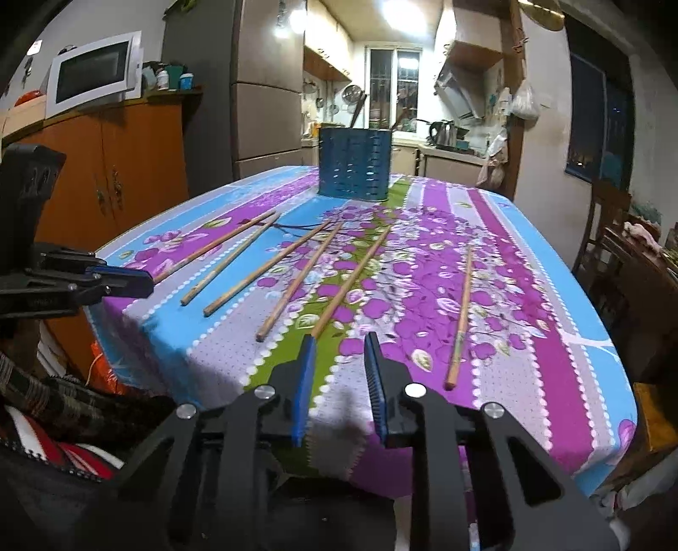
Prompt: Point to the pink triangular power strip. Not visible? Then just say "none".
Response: none

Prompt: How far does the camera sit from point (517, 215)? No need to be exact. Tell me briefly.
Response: Roughly 20 inches from the viewpoint.

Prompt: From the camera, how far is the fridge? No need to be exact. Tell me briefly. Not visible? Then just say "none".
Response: 35 inches from the camera.

